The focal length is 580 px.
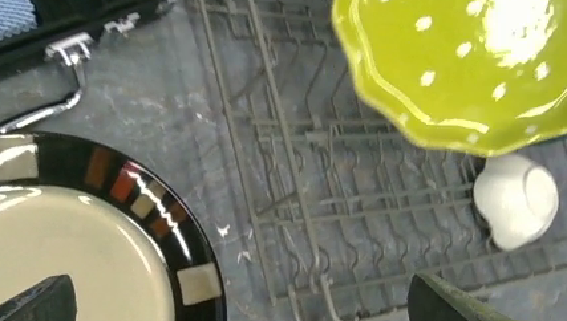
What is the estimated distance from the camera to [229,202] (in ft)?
1.42

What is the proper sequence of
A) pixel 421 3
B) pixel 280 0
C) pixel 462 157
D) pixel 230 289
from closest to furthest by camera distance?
pixel 421 3 → pixel 230 289 → pixel 280 0 → pixel 462 157

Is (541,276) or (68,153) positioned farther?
(541,276)

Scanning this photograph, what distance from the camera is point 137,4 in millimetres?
408

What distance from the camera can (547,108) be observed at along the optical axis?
383mm

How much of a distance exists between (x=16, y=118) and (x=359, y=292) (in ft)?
0.93

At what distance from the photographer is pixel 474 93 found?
0.38m

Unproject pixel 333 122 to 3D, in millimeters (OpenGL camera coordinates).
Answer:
(43, 32, -511)

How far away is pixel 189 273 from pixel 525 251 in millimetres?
381

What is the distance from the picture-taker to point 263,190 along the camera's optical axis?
45.2 cm

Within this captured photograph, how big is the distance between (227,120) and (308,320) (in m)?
0.17

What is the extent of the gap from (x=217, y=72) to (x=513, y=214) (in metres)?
0.31

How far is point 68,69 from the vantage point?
15.69 inches

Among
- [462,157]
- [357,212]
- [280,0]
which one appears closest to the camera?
[357,212]

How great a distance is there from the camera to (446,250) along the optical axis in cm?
53.3

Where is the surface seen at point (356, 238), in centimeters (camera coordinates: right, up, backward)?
(6.1, -6.6, -48.3)

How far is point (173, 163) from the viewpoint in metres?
0.42

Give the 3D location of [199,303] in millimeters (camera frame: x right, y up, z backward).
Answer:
(-55, -94, -368)

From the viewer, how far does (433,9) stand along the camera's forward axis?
1.223 feet

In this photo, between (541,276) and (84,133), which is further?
(541,276)

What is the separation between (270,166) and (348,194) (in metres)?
0.08

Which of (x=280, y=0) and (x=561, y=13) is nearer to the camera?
(x=561, y=13)
